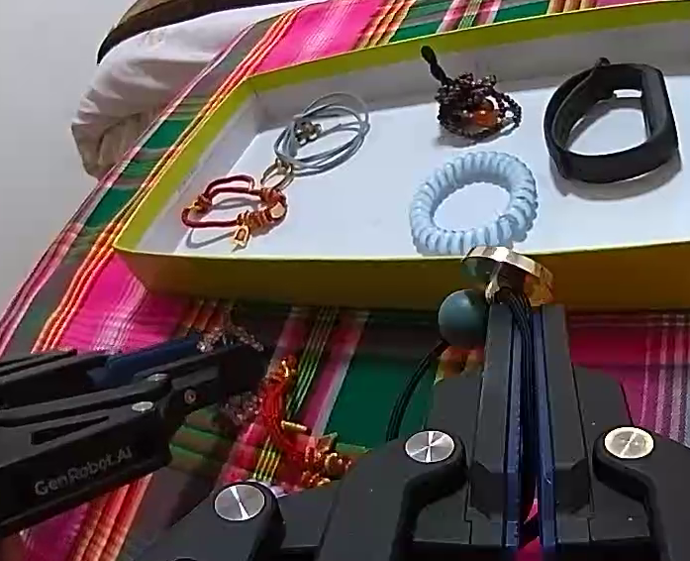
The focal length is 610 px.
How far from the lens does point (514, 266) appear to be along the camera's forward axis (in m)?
0.117

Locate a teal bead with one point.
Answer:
(462,314)

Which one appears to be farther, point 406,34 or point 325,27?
point 325,27

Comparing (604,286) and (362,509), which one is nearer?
(362,509)

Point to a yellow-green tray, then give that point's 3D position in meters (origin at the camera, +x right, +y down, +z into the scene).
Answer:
[426,275], at (0.027, -0.002, 0.199)

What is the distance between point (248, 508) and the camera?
0.247 ft

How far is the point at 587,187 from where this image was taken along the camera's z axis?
21.9cm

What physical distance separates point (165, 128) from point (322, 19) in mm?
155

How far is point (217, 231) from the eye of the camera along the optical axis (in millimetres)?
322

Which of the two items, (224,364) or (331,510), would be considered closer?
(331,510)

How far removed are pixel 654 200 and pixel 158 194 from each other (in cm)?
25.0

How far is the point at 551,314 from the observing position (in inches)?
4.38

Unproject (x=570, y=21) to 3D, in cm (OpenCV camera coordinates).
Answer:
(10.3, -12.1, 25.4)

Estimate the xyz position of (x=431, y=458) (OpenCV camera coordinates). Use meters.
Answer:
(0.011, 0.024, 0.080)

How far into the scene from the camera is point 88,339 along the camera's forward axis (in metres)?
0.321

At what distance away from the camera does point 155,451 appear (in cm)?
16.1

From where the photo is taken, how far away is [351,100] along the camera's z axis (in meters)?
0.343

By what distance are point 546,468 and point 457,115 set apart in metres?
0.221

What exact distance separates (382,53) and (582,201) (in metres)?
0.154
